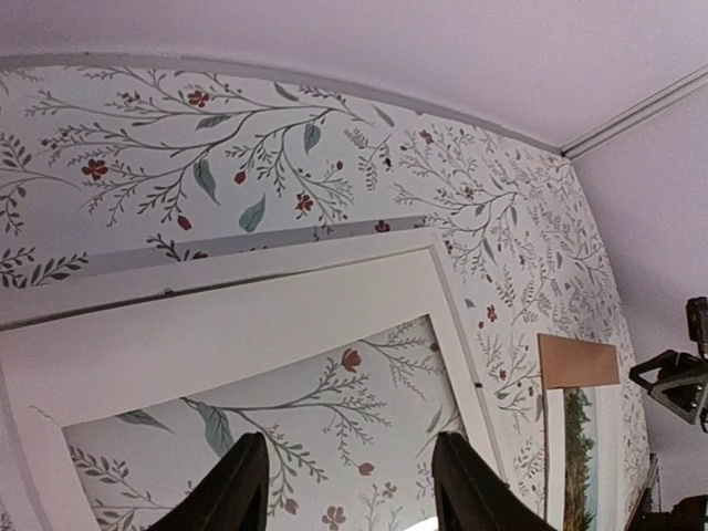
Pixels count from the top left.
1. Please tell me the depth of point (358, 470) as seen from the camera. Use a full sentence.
The distance from the camera to point (358, 470) is 0.218 m.
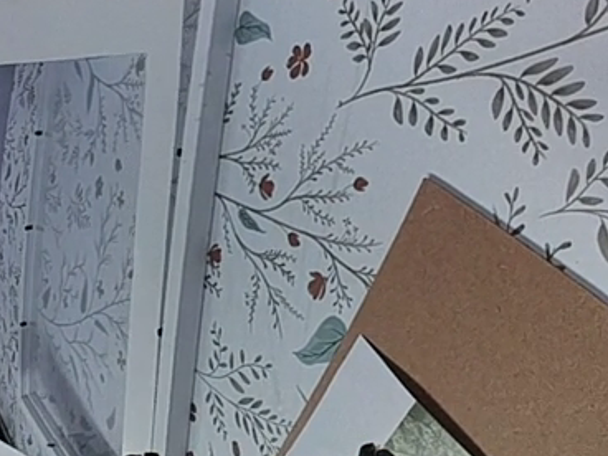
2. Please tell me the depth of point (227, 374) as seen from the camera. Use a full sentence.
The distance from the camera to point (227, 374) is 0.281 m.
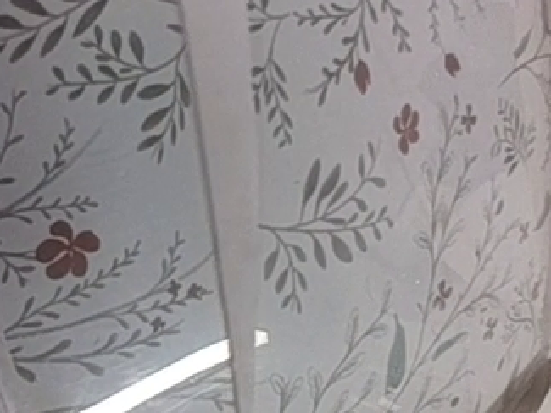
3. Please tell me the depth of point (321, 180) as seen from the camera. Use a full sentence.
The distance from the camera to point (321, 180) is 0.177 m.
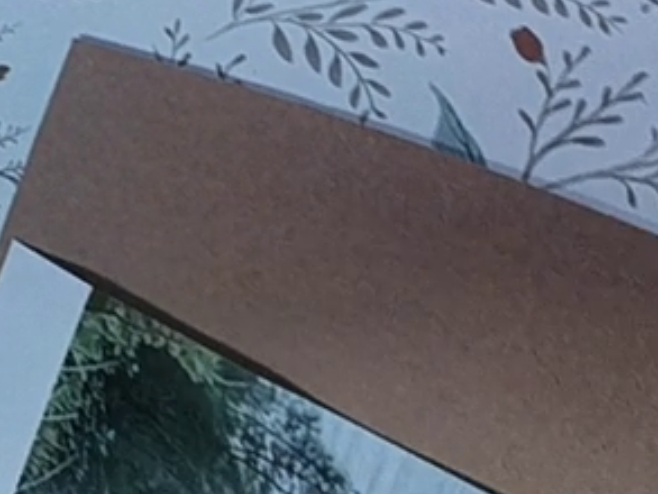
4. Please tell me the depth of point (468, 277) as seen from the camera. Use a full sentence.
The distance from the camera to point (468, 277) is 0.173 m.
